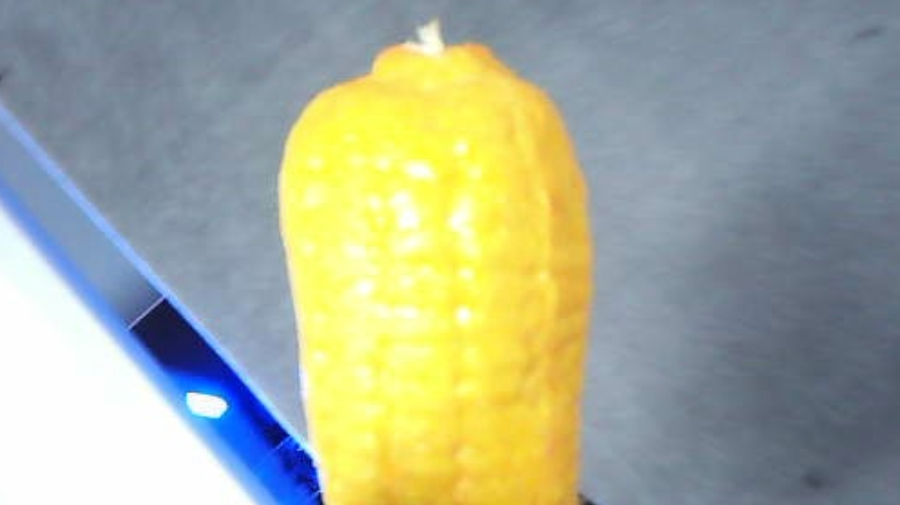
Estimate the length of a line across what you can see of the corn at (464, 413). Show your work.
Actual size ≈ 3.5 cm
Edge pixels: (310, 429), (578, 402)
Apparent size = √((578 − 310)² + (429 − 402)²) = 269 px
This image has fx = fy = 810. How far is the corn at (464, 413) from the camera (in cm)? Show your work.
Distance from the camera = focal length × actual size / apparent size = 810 × 3.5 / 269 = 10.5 cm
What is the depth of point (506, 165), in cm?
9.3
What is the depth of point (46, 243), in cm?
32.1
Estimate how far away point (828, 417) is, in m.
0.302
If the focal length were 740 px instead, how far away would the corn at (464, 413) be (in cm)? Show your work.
Distance from the camera = focal length × actual size / apparent size = 740 × 3.5 / 269 = 9.6 cm
